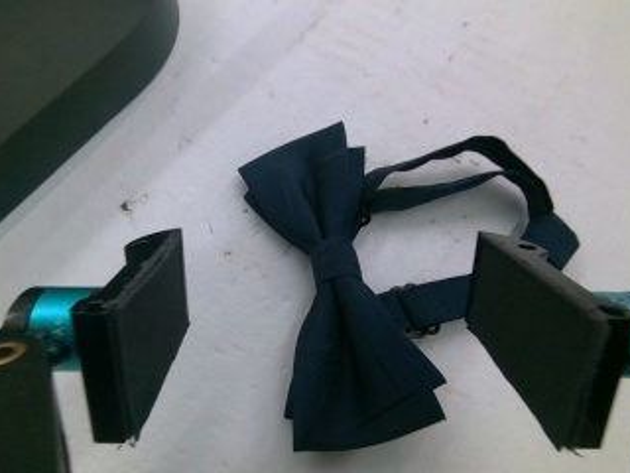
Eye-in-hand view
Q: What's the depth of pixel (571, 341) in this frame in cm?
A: 7.3
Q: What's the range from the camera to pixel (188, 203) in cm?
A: 18.2
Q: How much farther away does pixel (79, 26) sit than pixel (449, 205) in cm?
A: 3.1
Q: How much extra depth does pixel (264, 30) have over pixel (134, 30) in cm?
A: 4.4
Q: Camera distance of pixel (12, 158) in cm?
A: 16.1
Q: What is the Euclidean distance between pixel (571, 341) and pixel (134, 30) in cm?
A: 19.4
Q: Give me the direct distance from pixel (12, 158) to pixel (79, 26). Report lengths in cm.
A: 10.0
